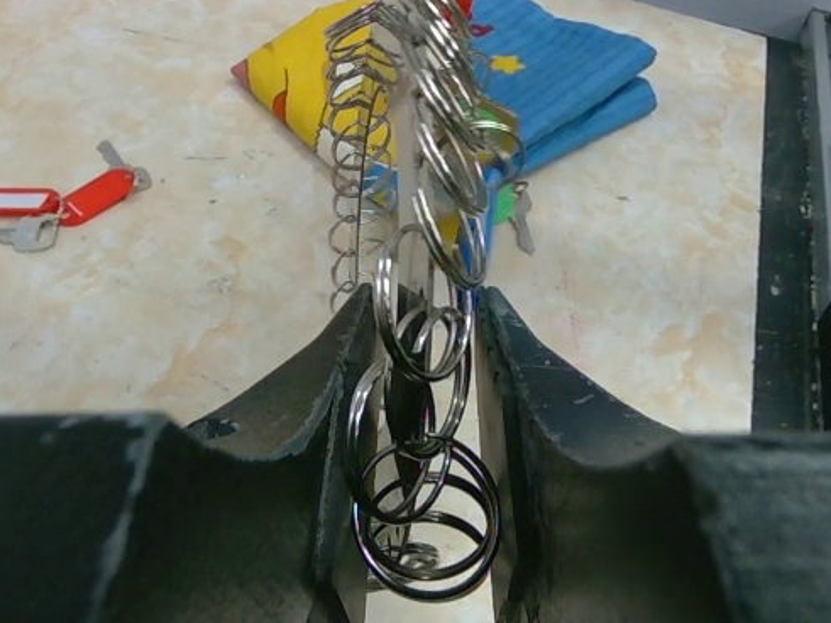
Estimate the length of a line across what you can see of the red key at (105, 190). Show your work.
Actual span: about 4.5 cm
Endpoints: (61, 217), (134, 174)
Span in the image = sqrt((134 - 61)^2 + (217 - 174)^2) = 85 px
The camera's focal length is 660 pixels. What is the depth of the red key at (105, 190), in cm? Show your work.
Distance = focal length * actual span / span in the image = 660 * 4.5 / 85 = 34.9 cm
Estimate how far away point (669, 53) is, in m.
0.552
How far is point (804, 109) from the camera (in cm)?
54.2
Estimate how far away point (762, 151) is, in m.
0.498
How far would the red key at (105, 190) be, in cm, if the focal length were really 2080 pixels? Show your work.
Distance = focal length * actual span / span in the image = 2080 * 4.5 / 85 = 110.1 cm
